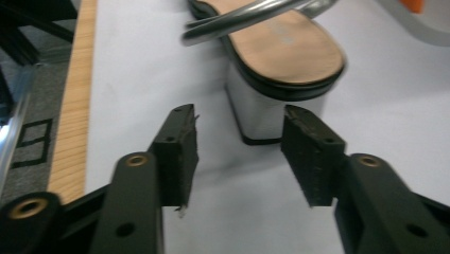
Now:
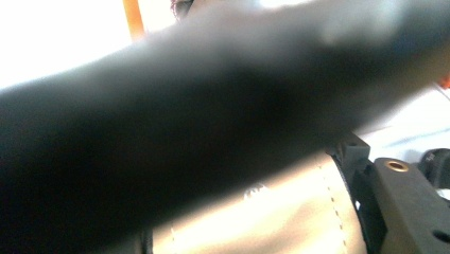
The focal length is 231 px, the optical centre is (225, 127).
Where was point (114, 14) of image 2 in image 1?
out of view
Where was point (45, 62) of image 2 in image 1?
out of view
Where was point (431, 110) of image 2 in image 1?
out of view
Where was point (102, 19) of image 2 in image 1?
out of view
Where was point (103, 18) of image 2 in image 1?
out of view
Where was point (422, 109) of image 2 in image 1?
out of view
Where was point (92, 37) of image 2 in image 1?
out of view
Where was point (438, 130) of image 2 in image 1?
out of view
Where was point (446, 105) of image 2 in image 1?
out of view
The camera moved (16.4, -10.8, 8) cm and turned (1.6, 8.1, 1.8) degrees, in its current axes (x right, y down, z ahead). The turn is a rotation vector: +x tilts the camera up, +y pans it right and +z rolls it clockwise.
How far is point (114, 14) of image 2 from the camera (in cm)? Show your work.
Same point in image 1: out of view, so can't triangulate
Estimated depth ≈ 22.2 cm
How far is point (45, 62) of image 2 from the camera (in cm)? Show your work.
Same point in image 1: out of view, so can't triangulate
Estimated depth ≈ 18.0 cm
